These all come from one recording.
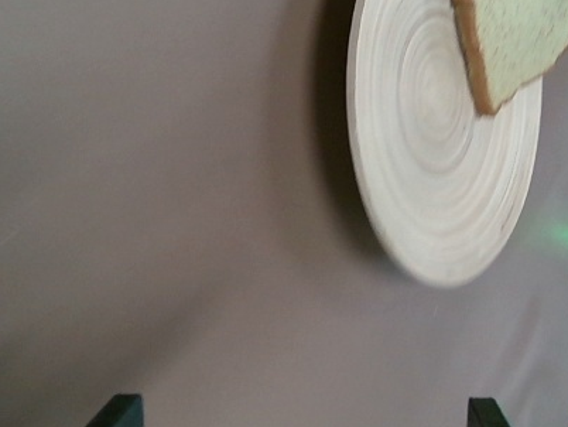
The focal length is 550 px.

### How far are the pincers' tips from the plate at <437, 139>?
roughly 31.6 centimeters

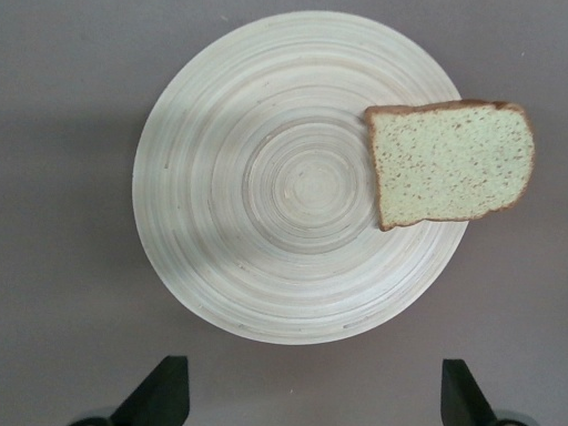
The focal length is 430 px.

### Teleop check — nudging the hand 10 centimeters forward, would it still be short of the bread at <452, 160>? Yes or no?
yes

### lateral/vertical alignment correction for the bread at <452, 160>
right by 10.5 centimeters / up by 8.2 centimeters

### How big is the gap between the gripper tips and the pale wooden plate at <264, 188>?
roughly 24.1 centimeters

